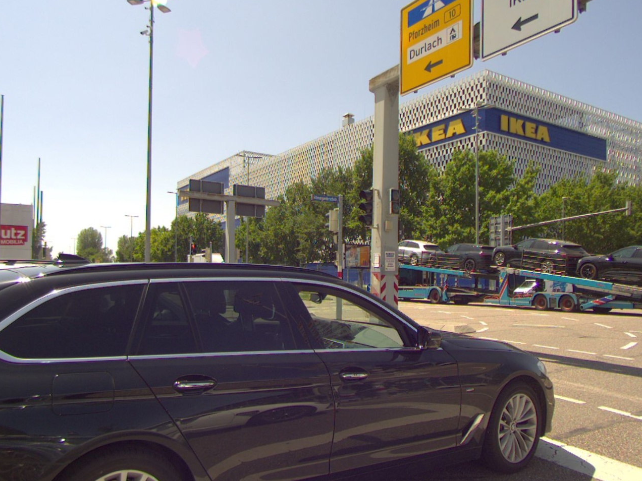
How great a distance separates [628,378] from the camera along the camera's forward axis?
7.19m

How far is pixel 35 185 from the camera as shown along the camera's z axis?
4180 centimetres

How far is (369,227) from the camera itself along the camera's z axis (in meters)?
11.7

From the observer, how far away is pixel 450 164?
59.7 meters

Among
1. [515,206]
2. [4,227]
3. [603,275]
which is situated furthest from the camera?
[515,206]

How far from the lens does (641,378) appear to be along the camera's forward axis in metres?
7.20

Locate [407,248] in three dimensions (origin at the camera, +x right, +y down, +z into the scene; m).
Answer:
(5.68, 0.59, 34.40)

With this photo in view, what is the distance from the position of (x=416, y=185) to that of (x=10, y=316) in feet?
208

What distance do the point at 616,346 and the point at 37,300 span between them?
11.1 meters

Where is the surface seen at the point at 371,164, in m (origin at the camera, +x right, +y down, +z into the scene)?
(1.14, -1.70, 11.90)

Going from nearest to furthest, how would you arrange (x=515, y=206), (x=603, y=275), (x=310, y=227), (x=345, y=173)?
1. (x=603, y=275)
2. (x=515, y=206)
3. (x=310, y=227)
4. (x=345, y=173)

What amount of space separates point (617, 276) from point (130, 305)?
25441 mm

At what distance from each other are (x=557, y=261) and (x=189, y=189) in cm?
1856

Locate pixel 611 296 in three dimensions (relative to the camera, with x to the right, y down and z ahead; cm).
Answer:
(1183, 225, 2183)

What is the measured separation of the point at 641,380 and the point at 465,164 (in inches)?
2069

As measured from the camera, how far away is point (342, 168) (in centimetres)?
7627

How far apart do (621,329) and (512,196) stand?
38092 mm

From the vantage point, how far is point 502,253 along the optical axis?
27394mm

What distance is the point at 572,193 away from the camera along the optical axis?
5517 cm

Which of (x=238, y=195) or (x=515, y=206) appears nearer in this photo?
(x=238, y=195)

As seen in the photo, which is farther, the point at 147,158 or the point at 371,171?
the point at 147,158

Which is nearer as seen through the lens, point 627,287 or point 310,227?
point 627,287

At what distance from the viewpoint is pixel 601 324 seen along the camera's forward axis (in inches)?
590
